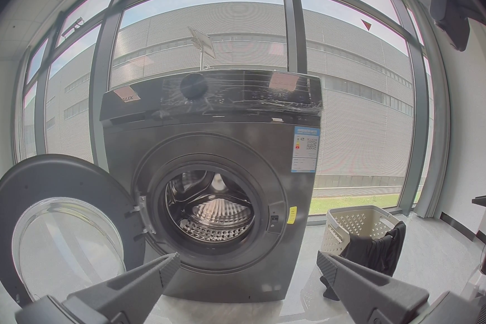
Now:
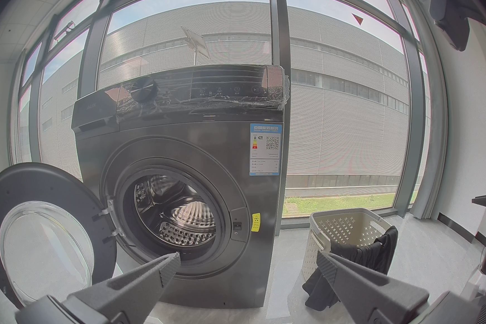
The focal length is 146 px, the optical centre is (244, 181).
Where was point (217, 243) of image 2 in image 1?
[254, 235]
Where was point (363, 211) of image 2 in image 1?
[373, 208]
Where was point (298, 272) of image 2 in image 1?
[312, 267]
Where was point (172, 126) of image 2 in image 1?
[222, 124]
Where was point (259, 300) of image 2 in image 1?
[281, 293]
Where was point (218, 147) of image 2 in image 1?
[266, 145]
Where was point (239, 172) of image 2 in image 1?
[281, 169]
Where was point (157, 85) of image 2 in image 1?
[207, 83]
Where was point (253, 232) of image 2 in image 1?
[288, 224]
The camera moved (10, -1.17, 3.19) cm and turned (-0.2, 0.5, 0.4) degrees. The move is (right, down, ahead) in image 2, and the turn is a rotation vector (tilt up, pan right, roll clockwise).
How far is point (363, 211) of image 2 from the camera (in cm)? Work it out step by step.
Same point in image 1: (373, 208)
Lens distortion: too large to triangulate
Estimated depth ≈ 64.7 cm
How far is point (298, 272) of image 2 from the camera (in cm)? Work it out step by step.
Same point in image 1: (312, 267)
Lens distortion: too large to triangulate
Estimated depth ≈ 70.5 cm
